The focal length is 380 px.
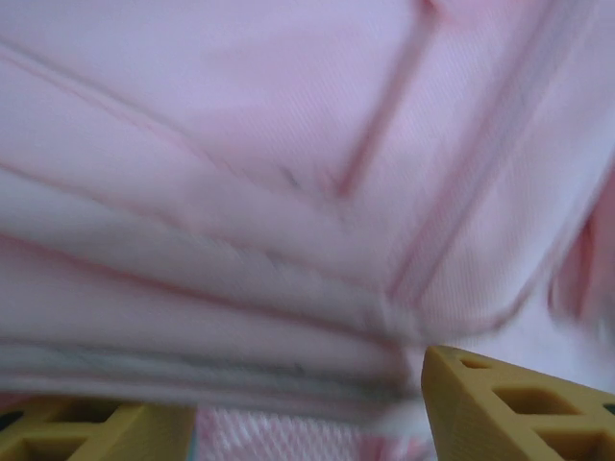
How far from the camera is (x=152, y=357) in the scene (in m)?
0.073

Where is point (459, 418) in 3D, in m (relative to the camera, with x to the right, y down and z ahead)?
(0.031, 0.037, 0.074)

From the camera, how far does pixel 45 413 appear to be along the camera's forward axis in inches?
2.56

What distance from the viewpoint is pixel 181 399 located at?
3.21 inches

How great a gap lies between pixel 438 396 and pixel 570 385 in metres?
0.026

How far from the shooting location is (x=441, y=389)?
83mm

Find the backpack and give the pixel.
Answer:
[288,144]

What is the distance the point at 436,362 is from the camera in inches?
3.33

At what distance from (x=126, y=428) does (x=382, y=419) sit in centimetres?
5.9

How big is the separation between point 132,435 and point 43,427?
14 millimetres

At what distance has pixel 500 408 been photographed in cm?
6.3

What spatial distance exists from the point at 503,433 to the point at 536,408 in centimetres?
2.1

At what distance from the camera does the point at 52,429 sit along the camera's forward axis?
6.0 centimetres

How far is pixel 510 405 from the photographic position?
0.241ft

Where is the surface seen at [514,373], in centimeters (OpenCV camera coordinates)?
(4.2, 2.9, 7.5)
